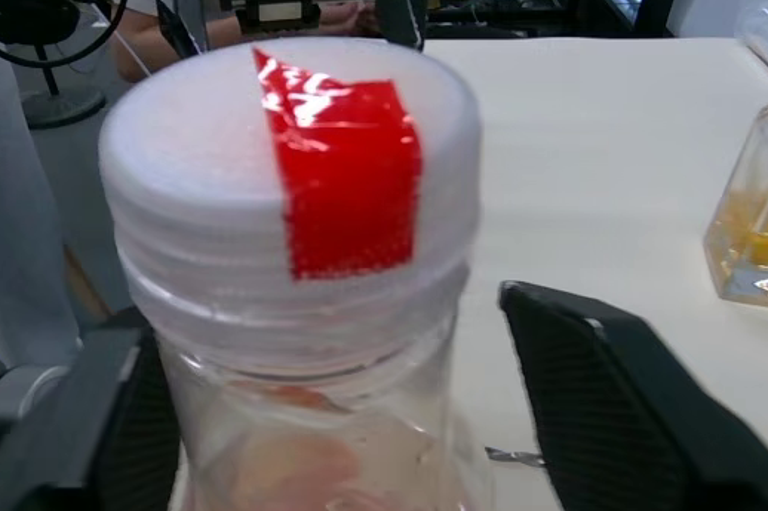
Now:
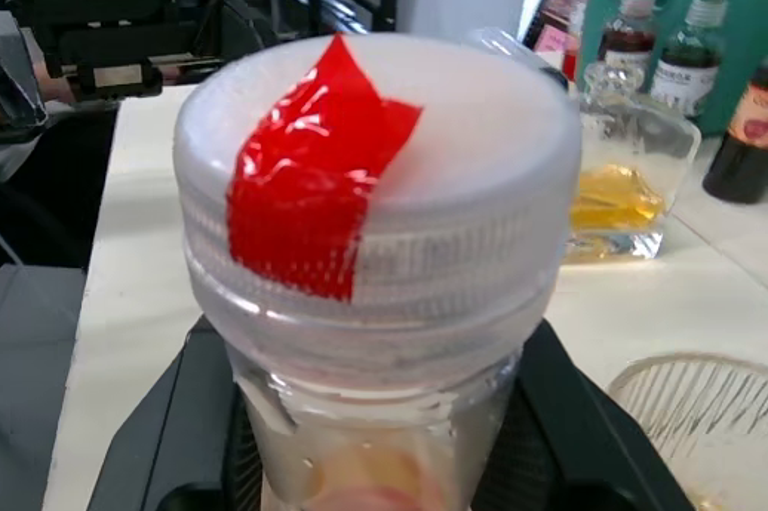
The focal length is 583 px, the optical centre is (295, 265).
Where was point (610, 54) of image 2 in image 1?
out of view
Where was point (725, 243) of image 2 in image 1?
out of view
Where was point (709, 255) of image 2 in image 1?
out of view
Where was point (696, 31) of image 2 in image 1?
out of view
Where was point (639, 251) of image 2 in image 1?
out of view
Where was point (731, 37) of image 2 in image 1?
out of view
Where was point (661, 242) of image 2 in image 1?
out of view
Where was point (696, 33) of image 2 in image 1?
out of view
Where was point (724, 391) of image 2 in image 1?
out of view
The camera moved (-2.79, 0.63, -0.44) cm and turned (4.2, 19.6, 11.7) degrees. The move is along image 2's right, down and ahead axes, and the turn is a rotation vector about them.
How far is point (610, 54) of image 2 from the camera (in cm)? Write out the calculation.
Match in image 1: out of view, so can't triangulate
Depth by eye ≈ 44.4 cm
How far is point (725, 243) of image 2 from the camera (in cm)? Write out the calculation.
Match in image 1: out of view, so can't triangulate
Depth by eye ≈ 37.4 cm
